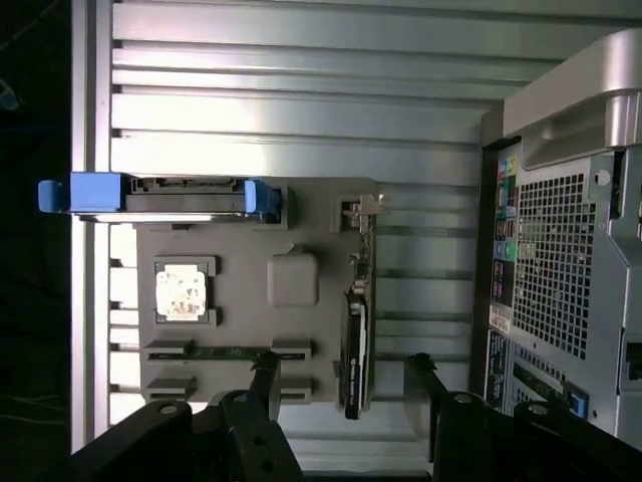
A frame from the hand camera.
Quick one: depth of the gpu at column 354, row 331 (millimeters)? Roughly 290 millimeters from the viewpoint.
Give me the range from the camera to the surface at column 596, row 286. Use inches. I'd estimate 8.7 inches.
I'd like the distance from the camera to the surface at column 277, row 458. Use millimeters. 77 millimeters.
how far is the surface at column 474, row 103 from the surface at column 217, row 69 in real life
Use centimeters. Best guess: 23.8 centimeters.
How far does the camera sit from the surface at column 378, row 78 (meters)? It's 0.358 meters away.
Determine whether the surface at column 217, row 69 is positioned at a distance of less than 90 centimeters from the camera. yes
